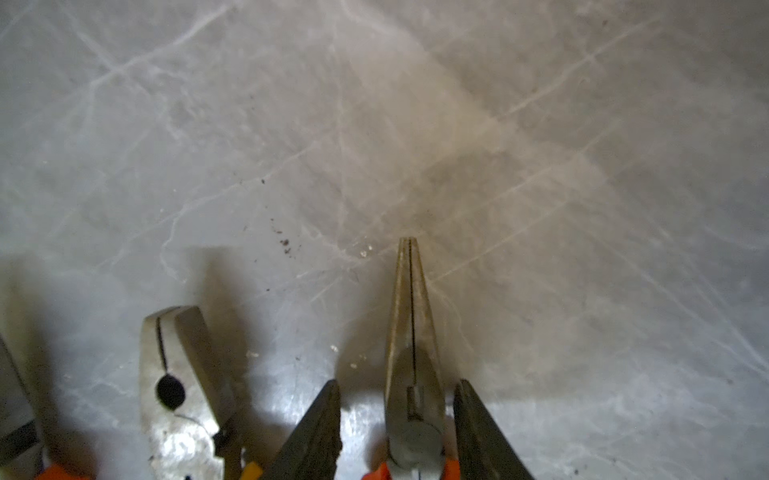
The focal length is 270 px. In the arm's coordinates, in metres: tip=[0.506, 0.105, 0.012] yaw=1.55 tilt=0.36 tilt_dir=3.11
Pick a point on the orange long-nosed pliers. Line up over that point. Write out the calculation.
Orange long-nosed pliers: at (410, 332)
Where the gripper would land: (394, 395)
Error right in the picture ≈ 0.004 m
Error up in the picture ≈ 0.027 m
Picture right, in the arm's axes = (cos(yaw), sin(yaw)) = (cos(1.55), sin(1.55)) = (0.021, 1.000)
Picture up, in the arm's axes = (-sin(yaw), cos(yaw)) = (-1.000, 0.021)
Move = error right × picture right + error up × picture up = 0.004 × (0.021, 1.000) + 0.027 × (-1.000, 0.021) = (-0.027, 0.005) m
Goal = tip + move = (0.506, 0.105) + (-0.027, 0.005) = (0.479, 0.110) m
Length of the move = √((-0.027)² + 0.005²) = 0.027 m
Lined up already (within 0.02 m)? 0.027 ≥ 0.02, so no
